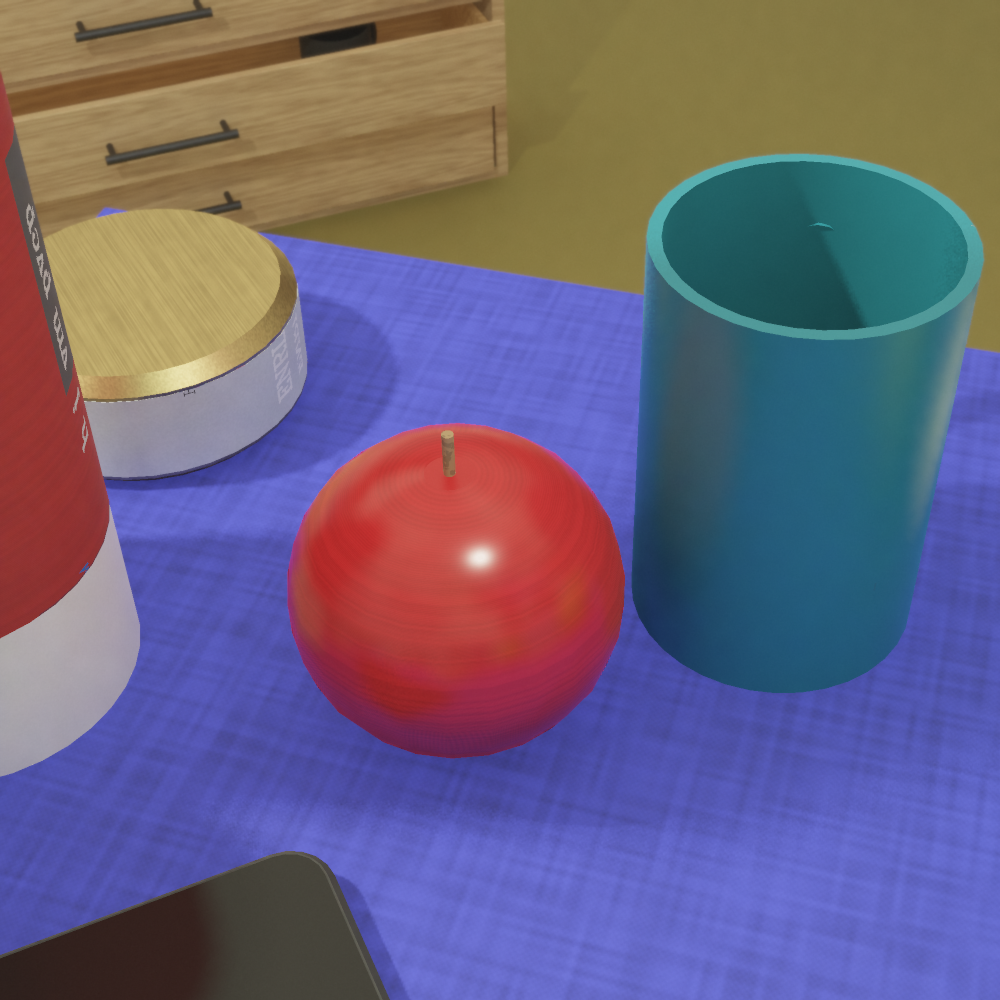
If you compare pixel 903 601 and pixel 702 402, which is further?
pixel 903 601

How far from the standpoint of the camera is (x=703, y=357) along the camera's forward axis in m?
0.317

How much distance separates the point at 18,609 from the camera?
332 millimetres

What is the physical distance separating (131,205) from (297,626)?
1.677 m

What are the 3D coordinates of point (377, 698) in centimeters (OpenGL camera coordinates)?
(-2.4, -4.0, -32.5)

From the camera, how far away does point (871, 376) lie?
309mm

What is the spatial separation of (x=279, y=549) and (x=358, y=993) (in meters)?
0.133

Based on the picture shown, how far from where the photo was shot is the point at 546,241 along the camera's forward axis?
6.533 feet

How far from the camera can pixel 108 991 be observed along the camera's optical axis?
1.012 feet

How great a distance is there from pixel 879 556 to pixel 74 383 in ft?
0.565

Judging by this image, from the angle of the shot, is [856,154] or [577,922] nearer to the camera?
[577,922]

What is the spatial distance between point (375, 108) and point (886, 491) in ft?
5.414

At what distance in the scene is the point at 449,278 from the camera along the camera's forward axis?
0.494 metres

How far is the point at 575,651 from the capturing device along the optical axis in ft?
1.070

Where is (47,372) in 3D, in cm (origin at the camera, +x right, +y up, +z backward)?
(-8.8, 2.5, -31.7)

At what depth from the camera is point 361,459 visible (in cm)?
34.0

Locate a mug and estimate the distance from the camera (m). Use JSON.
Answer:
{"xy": [794, 418], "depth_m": 0.316}

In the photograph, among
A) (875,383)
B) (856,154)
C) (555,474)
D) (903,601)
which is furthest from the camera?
(856,154)
